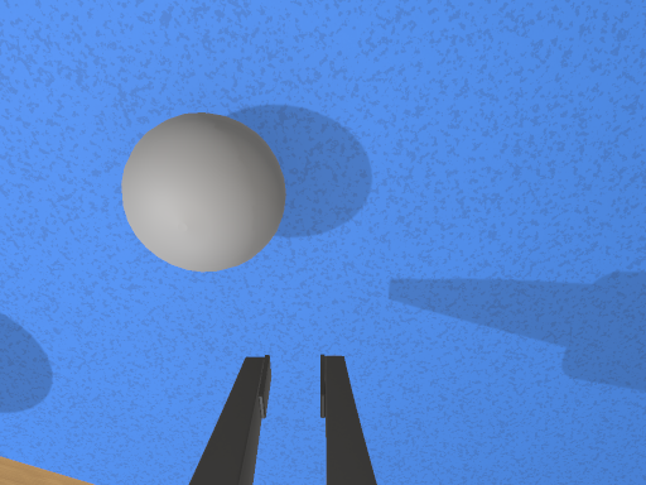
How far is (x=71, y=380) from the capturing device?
0.770 ft

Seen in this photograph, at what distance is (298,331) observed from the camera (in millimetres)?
214

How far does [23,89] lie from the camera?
161 millimetres

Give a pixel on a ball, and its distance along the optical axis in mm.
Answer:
[203, 192], 122 mm

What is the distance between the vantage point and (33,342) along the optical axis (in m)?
0.222

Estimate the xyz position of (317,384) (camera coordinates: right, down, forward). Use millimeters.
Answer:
(-3, 81, 232)

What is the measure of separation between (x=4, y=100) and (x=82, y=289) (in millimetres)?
91

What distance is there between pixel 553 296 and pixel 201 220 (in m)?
0.172

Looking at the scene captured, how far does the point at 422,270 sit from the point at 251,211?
0.099 meters

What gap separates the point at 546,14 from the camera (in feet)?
0.478

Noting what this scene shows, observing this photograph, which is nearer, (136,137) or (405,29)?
(405,29)

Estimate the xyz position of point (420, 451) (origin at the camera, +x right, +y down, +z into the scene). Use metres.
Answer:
(0.061, 0.131, 0.256)

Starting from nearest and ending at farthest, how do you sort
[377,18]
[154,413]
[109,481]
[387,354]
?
[377,18] < [387,354] < [154,413] < [109,481]

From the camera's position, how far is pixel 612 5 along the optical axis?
144mm

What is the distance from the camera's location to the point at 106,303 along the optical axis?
0.209 meters

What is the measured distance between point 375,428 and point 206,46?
22.2 cm

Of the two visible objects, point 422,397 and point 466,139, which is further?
point 422,397

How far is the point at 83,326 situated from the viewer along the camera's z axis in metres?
0.216
